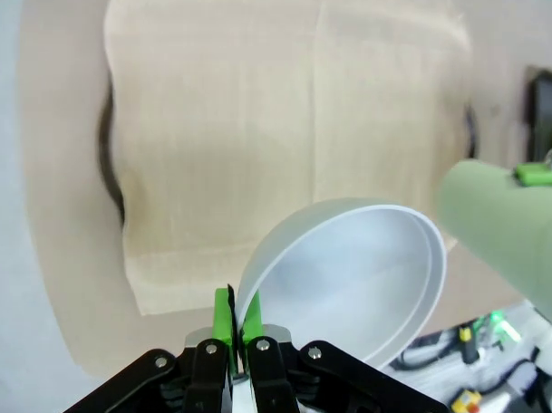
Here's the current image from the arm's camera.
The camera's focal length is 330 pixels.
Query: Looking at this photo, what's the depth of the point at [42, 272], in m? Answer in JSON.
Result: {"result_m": 0.315}
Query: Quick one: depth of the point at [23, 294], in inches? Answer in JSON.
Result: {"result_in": 12.4}
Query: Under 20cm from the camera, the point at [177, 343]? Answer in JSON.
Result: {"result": false}
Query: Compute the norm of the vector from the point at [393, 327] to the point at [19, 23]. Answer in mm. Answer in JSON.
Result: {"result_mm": 448}
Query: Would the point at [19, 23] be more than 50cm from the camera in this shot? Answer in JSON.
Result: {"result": false}
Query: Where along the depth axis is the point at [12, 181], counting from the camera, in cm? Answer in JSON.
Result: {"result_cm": 28.2}
